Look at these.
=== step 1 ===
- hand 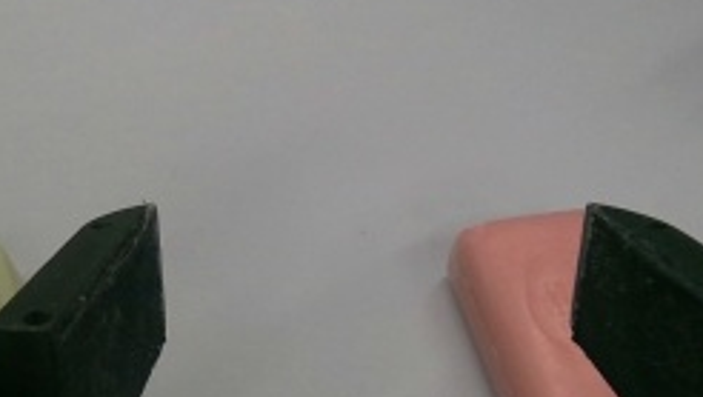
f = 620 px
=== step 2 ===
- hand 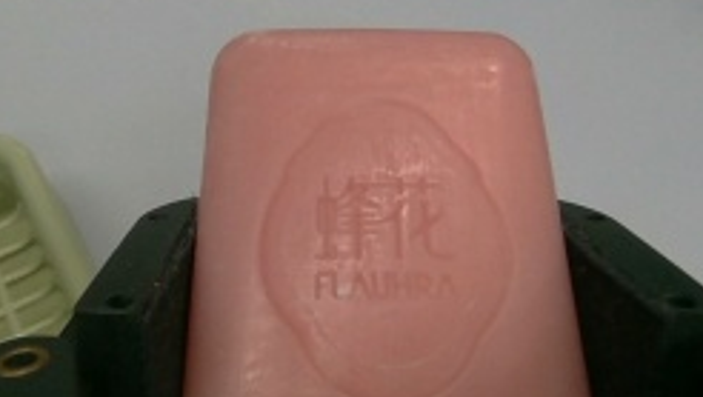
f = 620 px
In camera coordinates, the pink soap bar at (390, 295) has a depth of 7.4 centimetres.
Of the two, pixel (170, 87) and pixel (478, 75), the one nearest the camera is pixel (478, 75).
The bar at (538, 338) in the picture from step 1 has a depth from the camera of 18.9 centimetres.
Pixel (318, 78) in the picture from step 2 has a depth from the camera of 8.4 centimetres.
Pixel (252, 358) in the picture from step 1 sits 20.3 centimetres from the camera.
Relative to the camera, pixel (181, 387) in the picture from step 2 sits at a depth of 7.6 centimetres.
